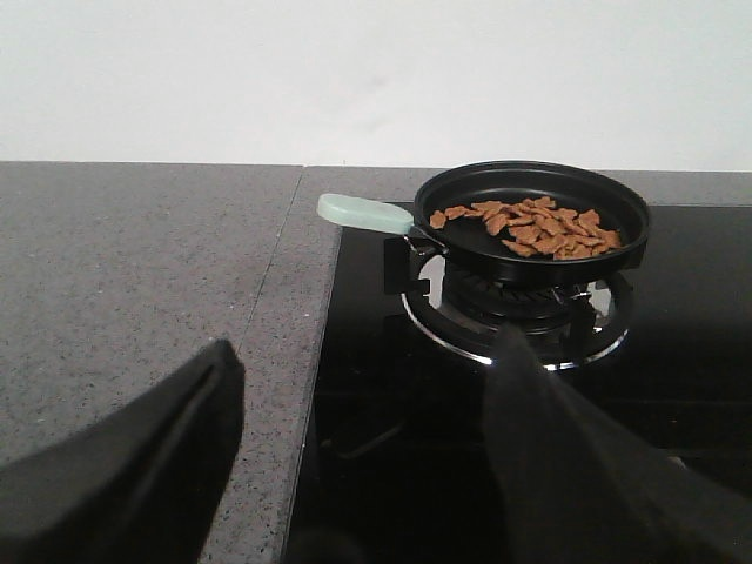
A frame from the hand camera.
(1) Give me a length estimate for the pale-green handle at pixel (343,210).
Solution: ~6.3 cm.
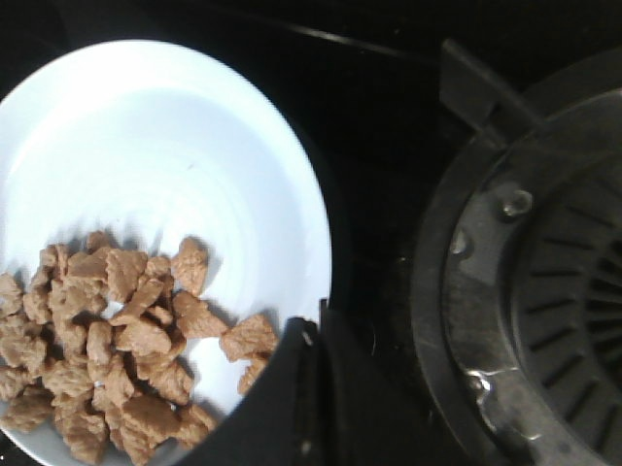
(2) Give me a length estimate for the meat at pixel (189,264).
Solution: ~2.3 cm.
